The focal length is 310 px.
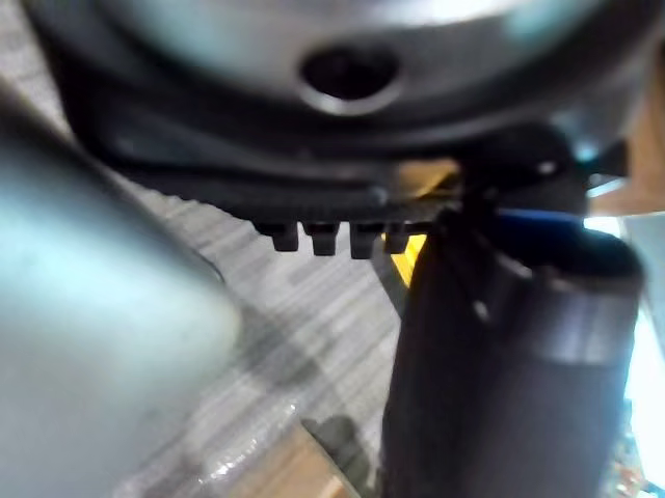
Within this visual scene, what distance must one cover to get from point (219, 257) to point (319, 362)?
34.7cm

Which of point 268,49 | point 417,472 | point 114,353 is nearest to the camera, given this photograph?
point 268,49

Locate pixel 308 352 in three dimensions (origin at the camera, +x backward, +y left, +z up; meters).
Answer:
(-0.760, 0.092, -0.212)

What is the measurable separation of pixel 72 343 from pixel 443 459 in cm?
9.5

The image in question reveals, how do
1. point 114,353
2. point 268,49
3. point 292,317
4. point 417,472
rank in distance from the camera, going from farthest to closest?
point 292,317 > point 114,353 > point 417,472 > point 268,49

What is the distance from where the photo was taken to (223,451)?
68.5 centimetres

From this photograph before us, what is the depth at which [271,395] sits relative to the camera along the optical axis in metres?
0.725

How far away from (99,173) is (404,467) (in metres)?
0.113

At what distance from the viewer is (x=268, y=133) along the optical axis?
0.157ft

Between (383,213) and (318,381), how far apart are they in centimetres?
76.3

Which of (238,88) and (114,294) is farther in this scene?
(114,294)

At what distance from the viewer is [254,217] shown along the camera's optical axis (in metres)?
0.075

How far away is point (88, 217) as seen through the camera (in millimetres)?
81

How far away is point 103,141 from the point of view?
4.8cm

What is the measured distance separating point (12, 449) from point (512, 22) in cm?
13.7

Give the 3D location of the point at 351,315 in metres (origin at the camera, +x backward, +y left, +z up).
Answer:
(-0.805, -0.016, -0.131)

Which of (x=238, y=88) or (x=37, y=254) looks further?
(x=37, y=254)

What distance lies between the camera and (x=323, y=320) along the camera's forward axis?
776mm

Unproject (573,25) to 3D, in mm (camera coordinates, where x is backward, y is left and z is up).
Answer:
(-39, -29, 31)

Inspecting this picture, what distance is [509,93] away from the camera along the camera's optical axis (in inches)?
1.72

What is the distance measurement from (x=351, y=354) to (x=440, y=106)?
80.2 cm

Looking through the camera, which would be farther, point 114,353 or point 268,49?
point 114,353

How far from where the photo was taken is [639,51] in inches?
1.54
